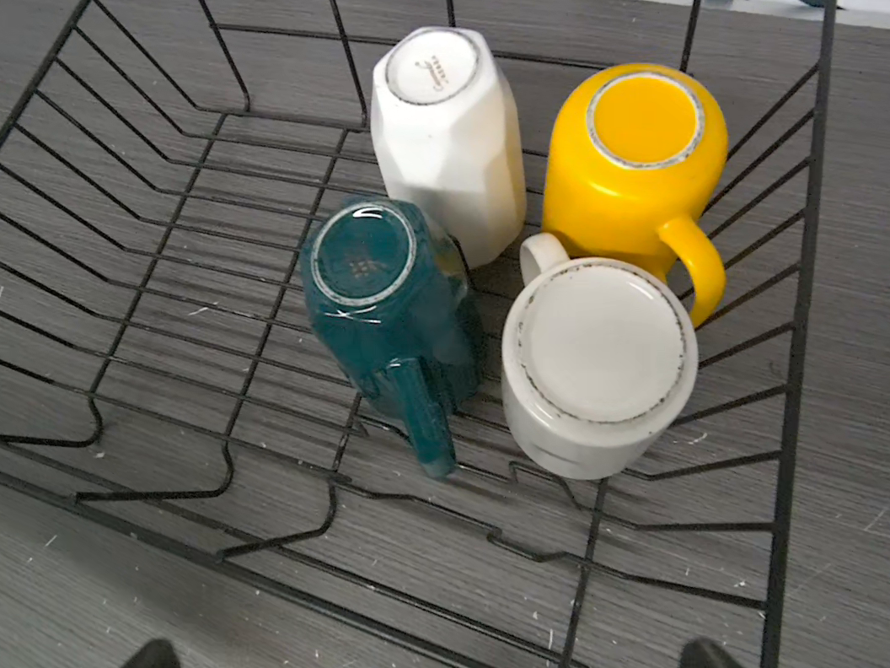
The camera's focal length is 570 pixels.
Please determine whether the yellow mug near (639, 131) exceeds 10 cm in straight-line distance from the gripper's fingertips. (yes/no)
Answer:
Yes.
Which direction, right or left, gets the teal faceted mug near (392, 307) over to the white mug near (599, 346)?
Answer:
right
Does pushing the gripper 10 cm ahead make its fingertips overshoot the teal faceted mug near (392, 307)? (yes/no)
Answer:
No.
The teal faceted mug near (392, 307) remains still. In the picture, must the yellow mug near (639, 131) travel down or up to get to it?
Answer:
down
